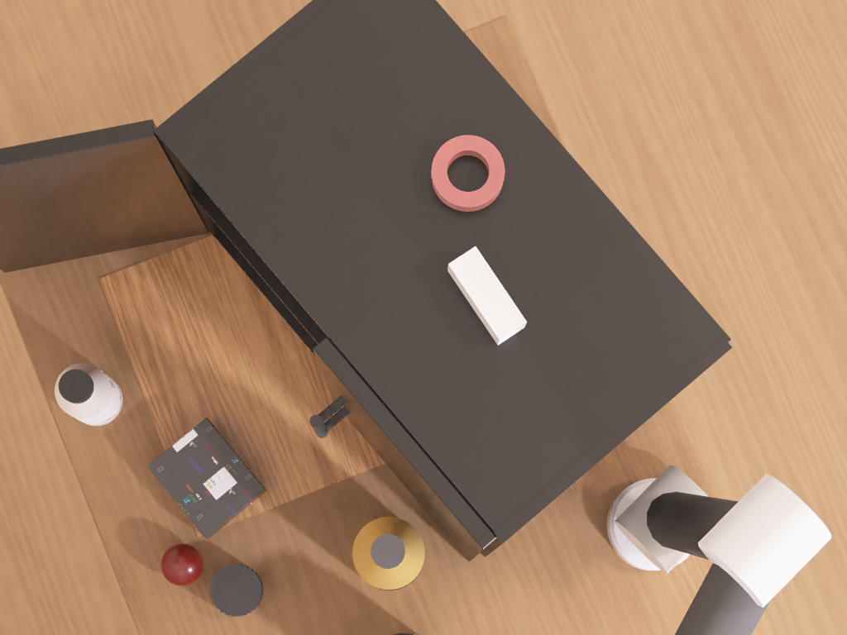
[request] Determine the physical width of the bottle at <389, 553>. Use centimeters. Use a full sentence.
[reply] The real-world width of the bottle at <389, 553> is close to 6 cm.
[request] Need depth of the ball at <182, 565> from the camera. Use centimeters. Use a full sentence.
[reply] The image puts the ball at <182, 565> at a depth of 207 cm.
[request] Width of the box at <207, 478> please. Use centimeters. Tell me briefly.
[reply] The true width of the box at <207, 478> is 7 cm.
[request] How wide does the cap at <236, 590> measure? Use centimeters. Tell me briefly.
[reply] The cap at <236, 590> has a width of 5 cm.
